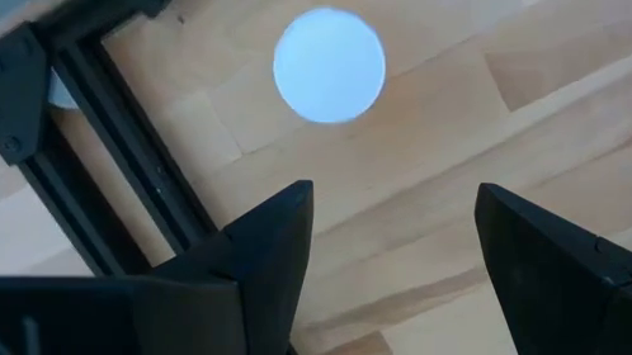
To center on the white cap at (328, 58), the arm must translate left.
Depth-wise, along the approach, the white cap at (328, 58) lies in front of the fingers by 66 millimetres.
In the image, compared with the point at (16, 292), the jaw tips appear higher.
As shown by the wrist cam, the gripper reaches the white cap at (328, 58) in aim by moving up.
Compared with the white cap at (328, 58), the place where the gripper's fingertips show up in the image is lower.
